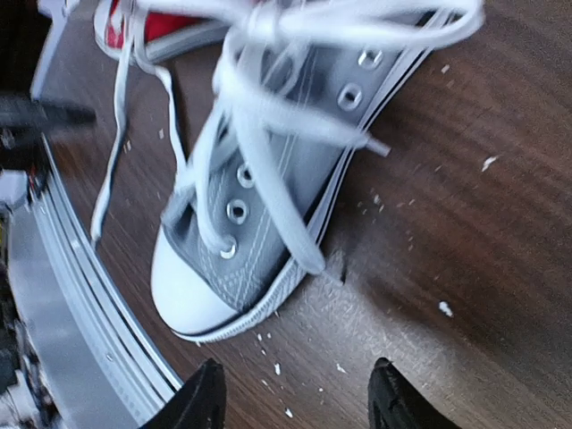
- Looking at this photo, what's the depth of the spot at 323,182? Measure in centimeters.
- 11.8 cm
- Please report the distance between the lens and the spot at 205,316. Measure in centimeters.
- 13.9 cm
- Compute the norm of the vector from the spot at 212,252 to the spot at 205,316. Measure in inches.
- 1.6 in
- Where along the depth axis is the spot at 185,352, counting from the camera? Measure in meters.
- 0.207 m
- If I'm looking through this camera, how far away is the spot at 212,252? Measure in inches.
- 4.8 in
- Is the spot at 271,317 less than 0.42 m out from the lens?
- Yes
